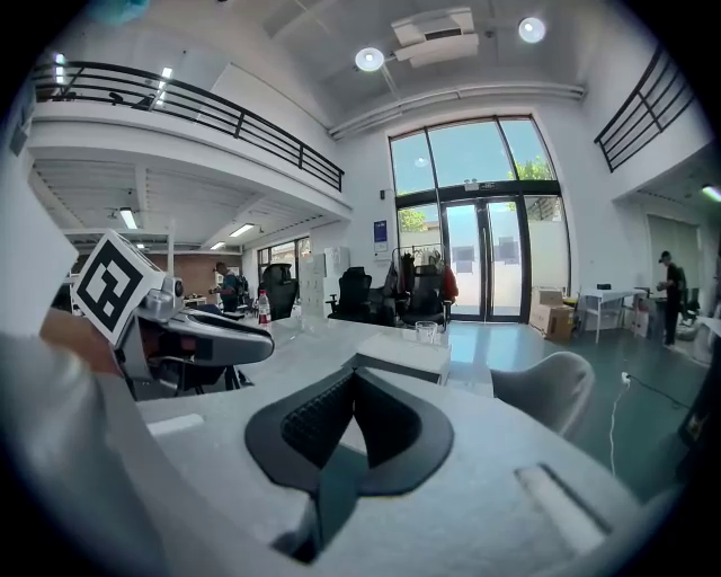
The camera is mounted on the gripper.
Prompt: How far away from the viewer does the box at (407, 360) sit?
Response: 0.39 m.

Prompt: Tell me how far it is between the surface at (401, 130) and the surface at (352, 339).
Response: 4.76 m.

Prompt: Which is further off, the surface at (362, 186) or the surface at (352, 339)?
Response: The surface at (362, 186).

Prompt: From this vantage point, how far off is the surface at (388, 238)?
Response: 3.43 m.

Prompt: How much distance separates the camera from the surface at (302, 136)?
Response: 2.82 m.

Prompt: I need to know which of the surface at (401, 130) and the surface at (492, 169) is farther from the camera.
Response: The surface at (401, 130).

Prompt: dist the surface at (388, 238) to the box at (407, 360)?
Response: 3.29 m.

